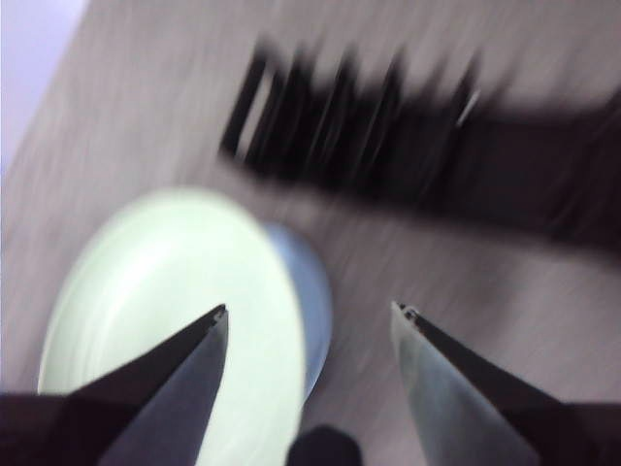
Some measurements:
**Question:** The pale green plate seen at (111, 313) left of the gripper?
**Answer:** yes

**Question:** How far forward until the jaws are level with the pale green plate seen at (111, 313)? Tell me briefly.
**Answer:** Approximately 14.2 cm.

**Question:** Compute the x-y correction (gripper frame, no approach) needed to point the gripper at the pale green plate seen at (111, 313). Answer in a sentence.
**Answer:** The gripper should go 13.9 cm left and 8.6 cm down.

